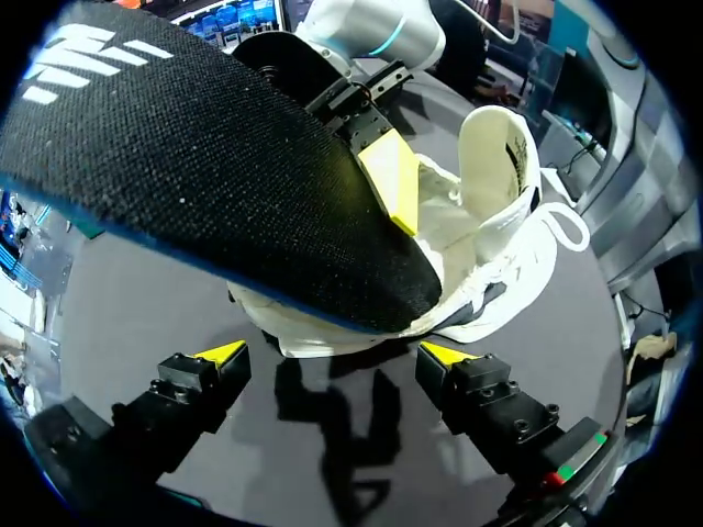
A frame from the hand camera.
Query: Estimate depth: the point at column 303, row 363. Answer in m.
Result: about 0.176 metres
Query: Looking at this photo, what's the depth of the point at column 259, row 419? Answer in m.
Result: about 0.151 metres
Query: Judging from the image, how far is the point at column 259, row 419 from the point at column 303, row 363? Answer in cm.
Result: about 6.5 centimetres
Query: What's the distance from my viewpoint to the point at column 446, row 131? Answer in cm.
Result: about 33.4 centimetres
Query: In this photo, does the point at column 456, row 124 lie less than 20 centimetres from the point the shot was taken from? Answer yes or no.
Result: no
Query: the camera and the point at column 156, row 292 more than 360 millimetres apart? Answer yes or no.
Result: no
